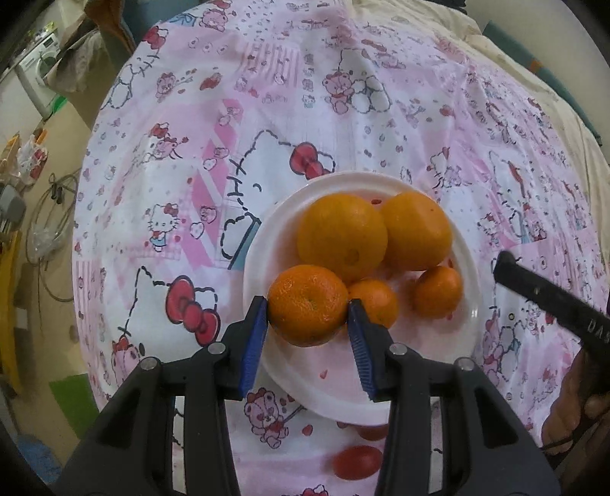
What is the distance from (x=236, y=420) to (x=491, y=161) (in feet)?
1.313

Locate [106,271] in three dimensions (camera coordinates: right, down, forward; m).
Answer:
(-0.164, 0.022, 0.140)

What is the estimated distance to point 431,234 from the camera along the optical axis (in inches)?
5.98

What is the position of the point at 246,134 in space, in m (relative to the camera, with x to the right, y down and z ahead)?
(-0.055, -0.103, 0.196)

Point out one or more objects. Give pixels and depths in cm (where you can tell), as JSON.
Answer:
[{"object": "washing machine", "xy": [42, 73]}, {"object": "white plate", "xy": [313, 385], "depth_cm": 13.2}, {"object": "cloth", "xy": [191, 160], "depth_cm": 17.0}]

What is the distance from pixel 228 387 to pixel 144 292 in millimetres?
113

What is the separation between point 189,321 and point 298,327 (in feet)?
0.258

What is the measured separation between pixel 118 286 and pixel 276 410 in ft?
0.489

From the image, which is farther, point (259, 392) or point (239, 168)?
point (239, 168)

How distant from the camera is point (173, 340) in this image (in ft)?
0.420

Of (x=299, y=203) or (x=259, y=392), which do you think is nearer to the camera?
(x=259, y=392)

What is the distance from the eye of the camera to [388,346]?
0.079 metres

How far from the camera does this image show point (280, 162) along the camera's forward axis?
0.201m

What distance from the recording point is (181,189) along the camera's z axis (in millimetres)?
162

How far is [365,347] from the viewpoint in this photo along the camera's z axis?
0.081 m

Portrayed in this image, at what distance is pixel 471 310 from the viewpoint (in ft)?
0.536

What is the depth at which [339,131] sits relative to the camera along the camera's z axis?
0.726ft
